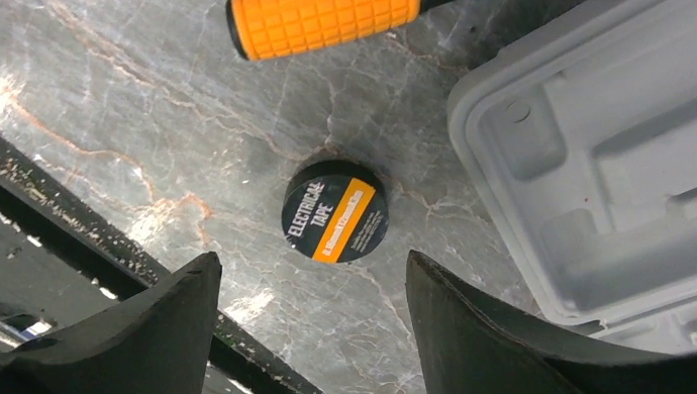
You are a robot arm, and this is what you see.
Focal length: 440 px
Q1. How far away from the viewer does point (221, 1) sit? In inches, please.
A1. Depth: 5.5 inches.

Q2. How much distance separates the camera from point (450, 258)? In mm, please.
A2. The camera is 198 millimetres from point (450, 258).

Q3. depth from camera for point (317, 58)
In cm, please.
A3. It's 15.0 centimetres away.

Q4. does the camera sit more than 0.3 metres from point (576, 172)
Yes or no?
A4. No

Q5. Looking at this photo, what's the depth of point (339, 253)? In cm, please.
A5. It's about 18.0 centimetres away.

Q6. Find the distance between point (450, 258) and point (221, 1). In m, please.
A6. 0.138 metres or so.

